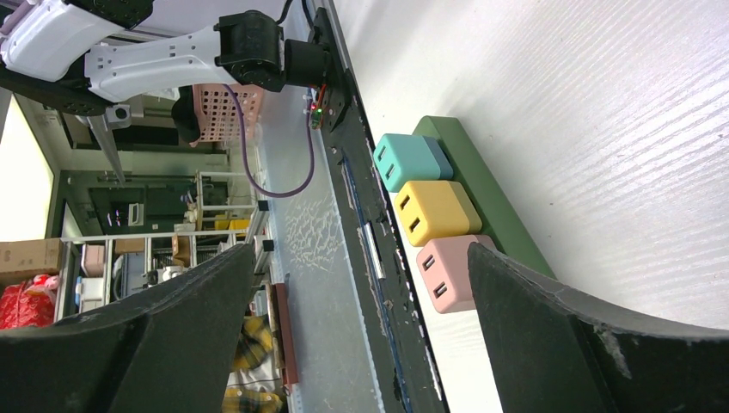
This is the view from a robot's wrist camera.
Would a gripper entering from the right border of the photo reach the dark green power strip sooner than one entering from the left border?
Yes.

Would tapping the dark green power strip from the left move it closer to the middle of the image?
No.

